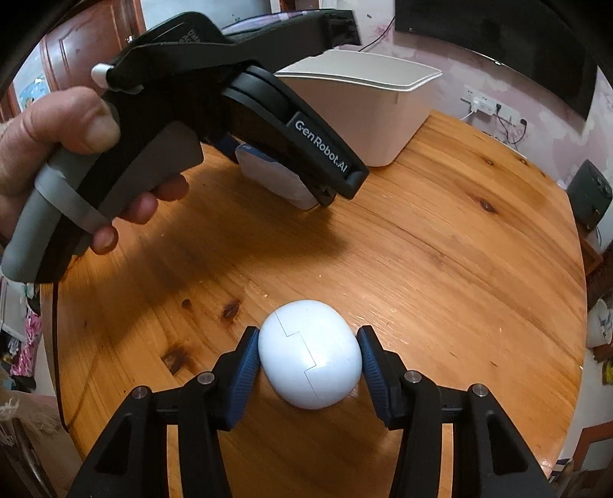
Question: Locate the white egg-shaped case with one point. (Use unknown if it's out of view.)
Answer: (310, 360)

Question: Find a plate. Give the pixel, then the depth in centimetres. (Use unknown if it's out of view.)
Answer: unknown

